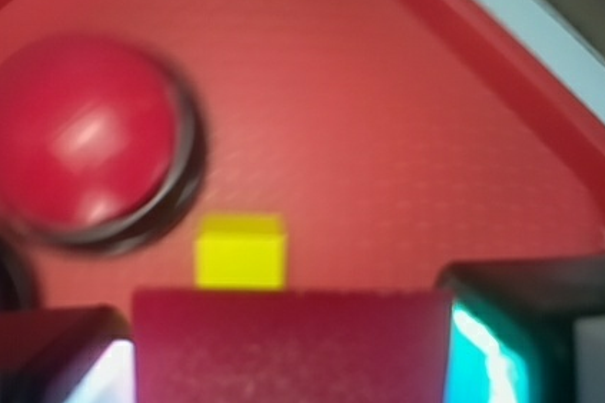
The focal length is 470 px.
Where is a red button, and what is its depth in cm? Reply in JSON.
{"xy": [75, 116], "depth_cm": 15.6}
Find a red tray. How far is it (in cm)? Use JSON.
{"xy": [378, 113], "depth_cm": 20.5}
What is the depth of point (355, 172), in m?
0.20
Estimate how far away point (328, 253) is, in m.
0.19
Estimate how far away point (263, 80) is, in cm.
20.4
